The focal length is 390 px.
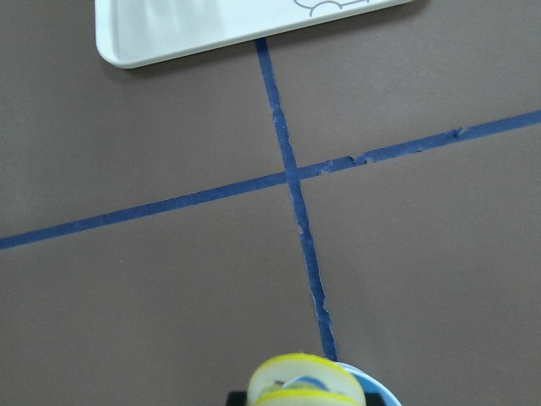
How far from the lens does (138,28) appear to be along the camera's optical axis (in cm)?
36.9

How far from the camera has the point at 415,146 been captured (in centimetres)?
30.0

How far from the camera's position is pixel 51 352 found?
0.312m

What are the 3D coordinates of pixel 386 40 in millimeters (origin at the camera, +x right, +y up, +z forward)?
(96, 134, 325)

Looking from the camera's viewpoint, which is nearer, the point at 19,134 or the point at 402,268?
the point at 402,268

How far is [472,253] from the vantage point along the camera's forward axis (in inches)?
10.85

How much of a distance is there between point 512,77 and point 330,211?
174 millimetres

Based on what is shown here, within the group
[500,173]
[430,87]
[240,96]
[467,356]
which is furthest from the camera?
[240,96]

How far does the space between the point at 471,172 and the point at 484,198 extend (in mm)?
21

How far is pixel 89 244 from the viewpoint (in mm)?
328

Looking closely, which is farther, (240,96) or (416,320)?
(240,96)

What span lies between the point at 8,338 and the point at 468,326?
0.356 m

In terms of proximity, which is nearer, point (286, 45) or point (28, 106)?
point (286, 45)

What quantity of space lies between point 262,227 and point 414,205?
116mm

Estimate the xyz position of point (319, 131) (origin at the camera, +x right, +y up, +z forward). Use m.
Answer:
(0.038, 0.057, 0.316)

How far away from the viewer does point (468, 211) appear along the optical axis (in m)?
0.282

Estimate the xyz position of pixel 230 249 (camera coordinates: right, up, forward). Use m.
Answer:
(-0.032, -0.037, 0.306)

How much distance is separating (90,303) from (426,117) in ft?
1.000

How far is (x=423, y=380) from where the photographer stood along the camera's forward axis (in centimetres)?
26.2

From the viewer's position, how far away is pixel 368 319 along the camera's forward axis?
277mm

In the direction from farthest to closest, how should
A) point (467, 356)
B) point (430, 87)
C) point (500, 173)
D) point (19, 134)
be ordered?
point (19, 134), point (430, 87), point (500, 173), point (467, 356)

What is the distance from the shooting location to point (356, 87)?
319 millimetres

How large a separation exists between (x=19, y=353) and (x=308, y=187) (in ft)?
0.887
